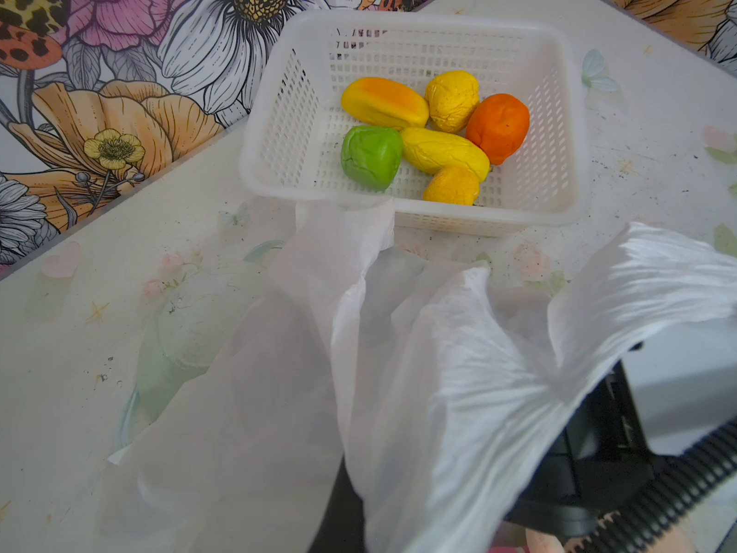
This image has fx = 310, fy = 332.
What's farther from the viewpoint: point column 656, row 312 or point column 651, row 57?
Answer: point column 651, row 57
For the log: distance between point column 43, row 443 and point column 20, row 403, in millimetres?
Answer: 56
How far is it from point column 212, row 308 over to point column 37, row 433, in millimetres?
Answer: 218
